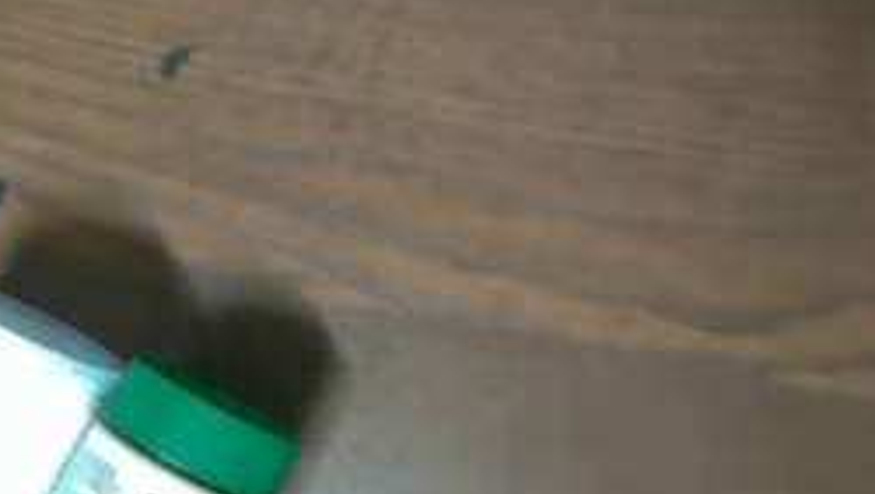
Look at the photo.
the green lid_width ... 28 millimetres
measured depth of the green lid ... 375 millimetres
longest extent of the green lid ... 65 millimetres
